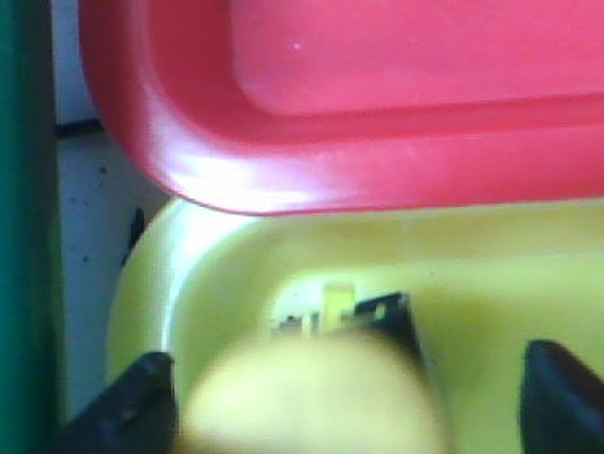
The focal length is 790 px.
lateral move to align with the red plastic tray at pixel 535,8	0.039m to the right.
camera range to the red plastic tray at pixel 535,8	0.177m.
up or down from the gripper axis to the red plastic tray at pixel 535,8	Up.
